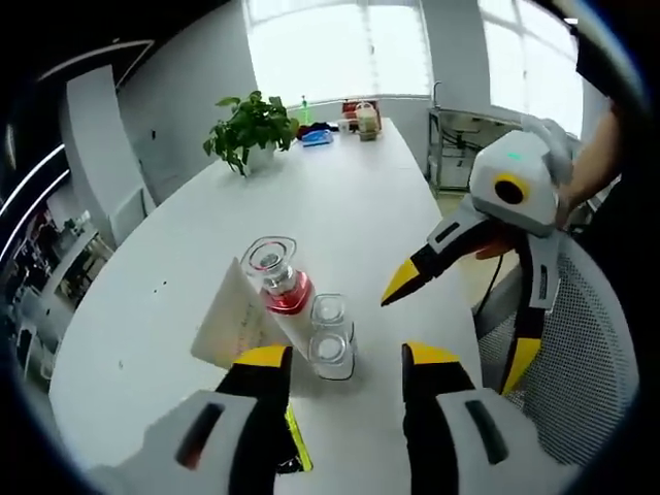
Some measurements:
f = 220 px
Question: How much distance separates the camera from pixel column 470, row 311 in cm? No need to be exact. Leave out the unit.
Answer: 25

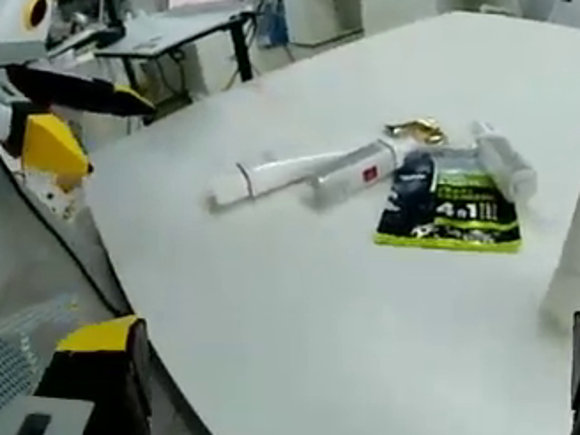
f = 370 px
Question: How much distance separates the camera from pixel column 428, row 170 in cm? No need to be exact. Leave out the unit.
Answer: 35

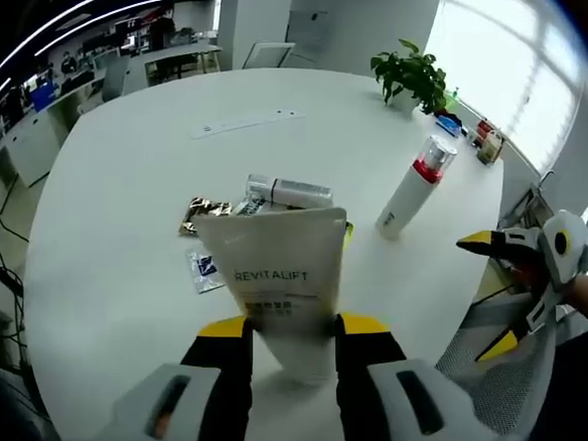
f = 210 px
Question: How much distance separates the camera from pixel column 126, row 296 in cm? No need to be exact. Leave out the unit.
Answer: 19

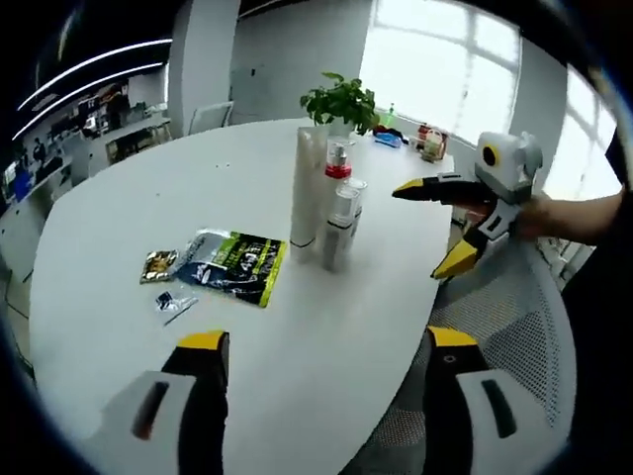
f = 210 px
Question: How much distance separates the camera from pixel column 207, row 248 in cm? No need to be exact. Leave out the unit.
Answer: 29

